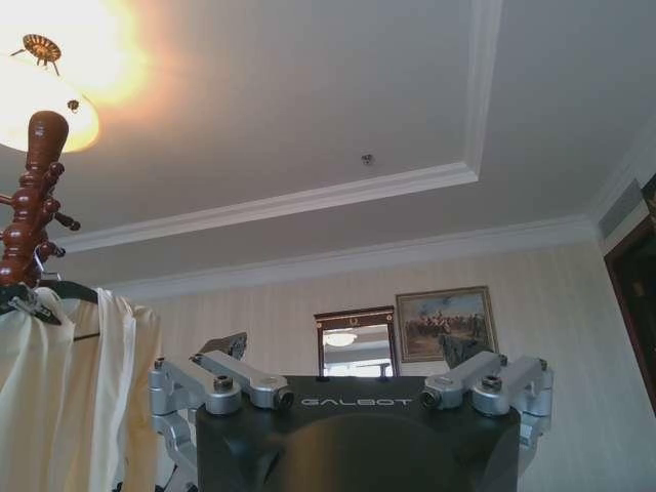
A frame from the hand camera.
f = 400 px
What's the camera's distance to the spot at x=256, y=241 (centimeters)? Approximately 366.4cm.
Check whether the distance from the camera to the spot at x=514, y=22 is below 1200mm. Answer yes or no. No.
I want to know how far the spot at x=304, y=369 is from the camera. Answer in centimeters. Approximately 368.4cm.
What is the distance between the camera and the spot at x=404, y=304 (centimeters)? Approximately 368.8cm.
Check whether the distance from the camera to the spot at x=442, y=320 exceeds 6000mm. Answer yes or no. No.
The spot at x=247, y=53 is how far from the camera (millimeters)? Approximately 1910mm.
